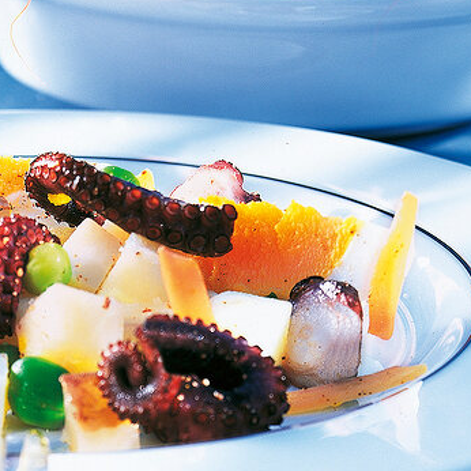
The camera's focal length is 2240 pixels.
What gripper opening do I need for the orange segment at x=278, y=248 in m?
roughly 0.023 metres
I need the width of the diced potato cube at x=70, y=328. (Unit: m)
roughly 0.018 metres
Work out how far the diced potato cube at x=70, y=328 is from the camera's viewpoint. (Unit: m)
roughly 0.469 metres
